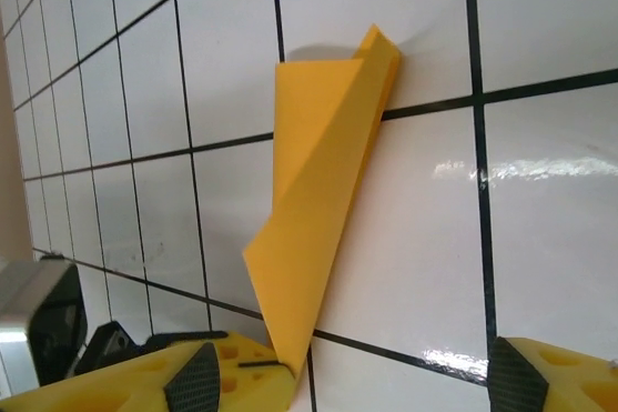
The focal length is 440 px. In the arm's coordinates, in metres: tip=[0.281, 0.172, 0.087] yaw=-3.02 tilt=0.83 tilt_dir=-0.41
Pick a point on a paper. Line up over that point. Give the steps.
Paper: at (322, 186)
Spot straight below the gripper: (507, 287)
Gap right in the image ≈ -0.063 m
Gap up in the image ≈ 0.035 m
Image right, in the arm's axes = (cos(yaw), sin(yaw)) = (cos(-3.02), sin(-3.02)) = (-0.993, -0.121)
Image up, in the arm's axes = (-sin(yaw), cos(yaw)) = (0.121, -0.993)
Move = gap right * image right + gap up * image up = -0.063 * (-0.993, -0.121) + 0.035 * (0.121, -0.993) = (0.067, -0.027) m
Target = tip + move = (0.281, 0.172) + (0.067, -0.027) = (0.348, 0.145) m
Length of the move = sqrt(0.067^2 + (-0.027)^2) = 0.072 m
Lined up already (within 0.02 m)? 0.072 >= 0.02, so no
